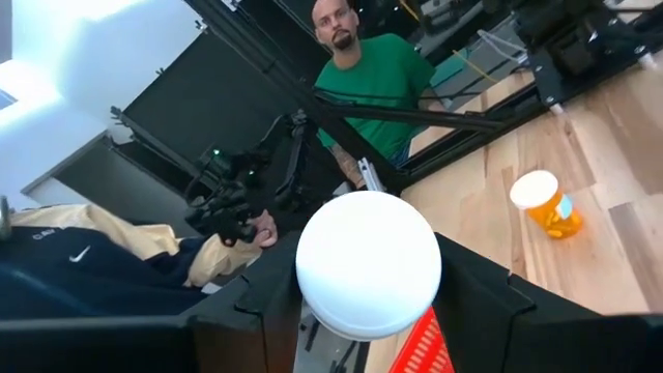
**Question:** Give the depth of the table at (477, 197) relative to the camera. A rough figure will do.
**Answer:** About 50 cm

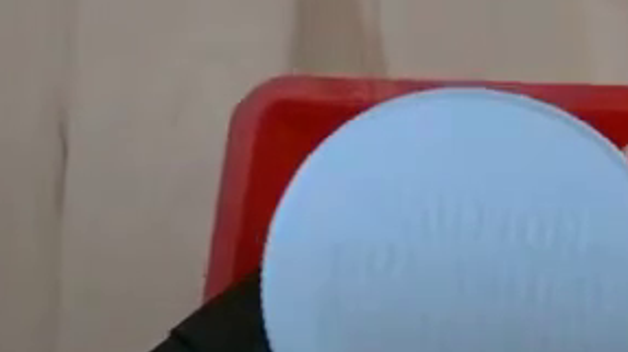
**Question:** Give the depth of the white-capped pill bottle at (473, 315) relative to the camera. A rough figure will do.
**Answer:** About 7 cm

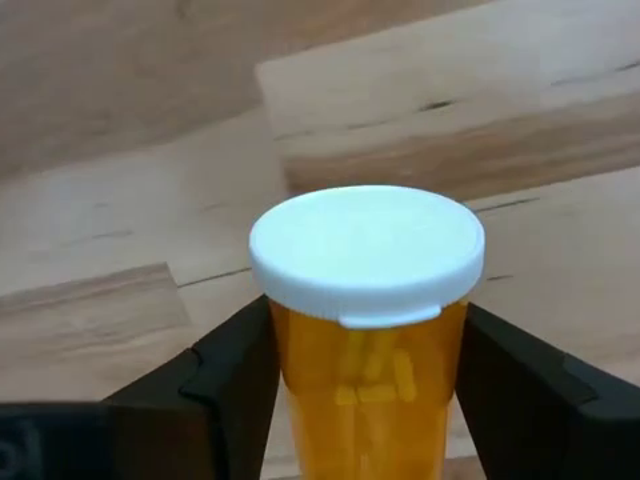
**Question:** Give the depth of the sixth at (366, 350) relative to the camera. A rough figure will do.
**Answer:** About 8 cm

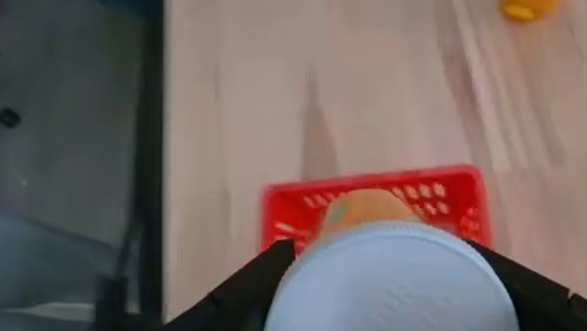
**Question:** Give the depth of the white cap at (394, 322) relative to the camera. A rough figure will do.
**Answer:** About 7 cm

